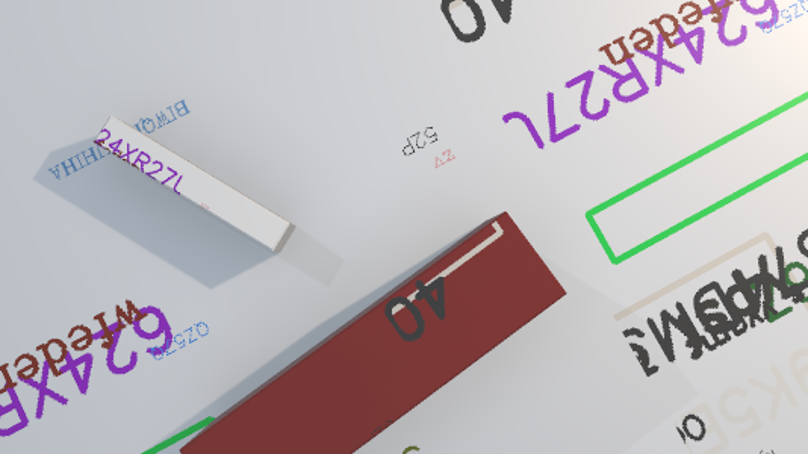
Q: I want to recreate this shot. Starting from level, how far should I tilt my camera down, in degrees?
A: 87
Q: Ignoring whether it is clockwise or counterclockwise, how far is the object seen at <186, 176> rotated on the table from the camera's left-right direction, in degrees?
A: 31
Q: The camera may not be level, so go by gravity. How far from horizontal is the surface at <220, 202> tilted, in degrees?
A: 0
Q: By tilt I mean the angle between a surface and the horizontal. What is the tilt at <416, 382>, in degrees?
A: 0
